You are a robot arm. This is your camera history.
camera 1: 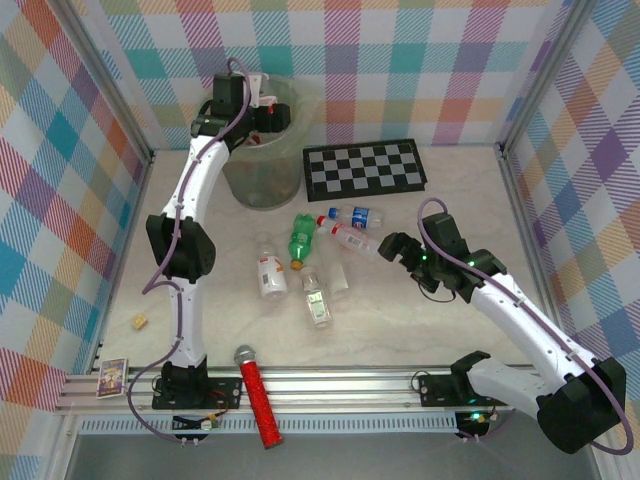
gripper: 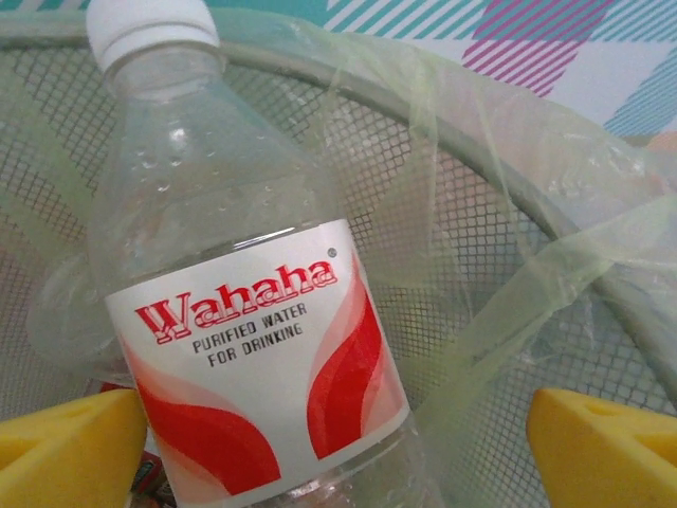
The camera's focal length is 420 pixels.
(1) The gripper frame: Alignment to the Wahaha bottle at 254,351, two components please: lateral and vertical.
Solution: 0.7 inches to the left, then 0.7 inches up.
